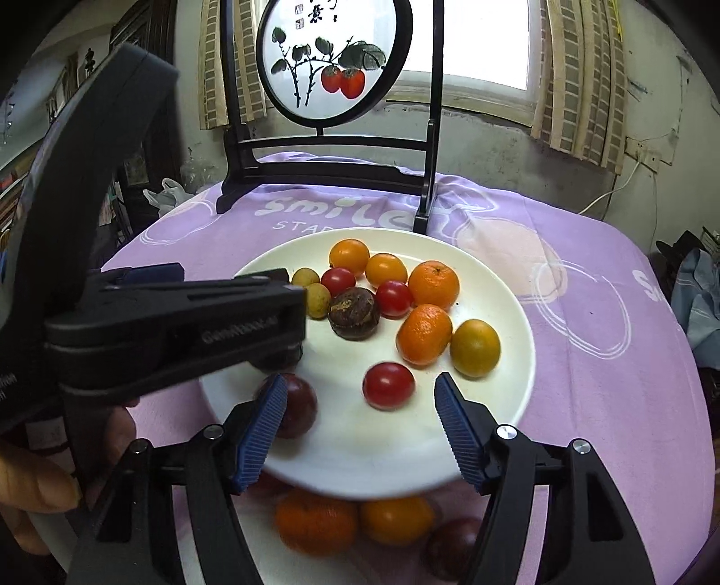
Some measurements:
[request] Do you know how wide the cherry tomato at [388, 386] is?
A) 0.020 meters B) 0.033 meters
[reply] B
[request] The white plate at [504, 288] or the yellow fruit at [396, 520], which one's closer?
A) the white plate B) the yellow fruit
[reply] B
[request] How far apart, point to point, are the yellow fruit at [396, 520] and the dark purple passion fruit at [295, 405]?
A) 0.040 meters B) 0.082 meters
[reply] B
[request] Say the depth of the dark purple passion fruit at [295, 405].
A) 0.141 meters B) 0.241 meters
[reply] A
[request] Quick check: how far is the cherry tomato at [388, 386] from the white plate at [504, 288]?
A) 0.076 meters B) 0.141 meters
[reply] B
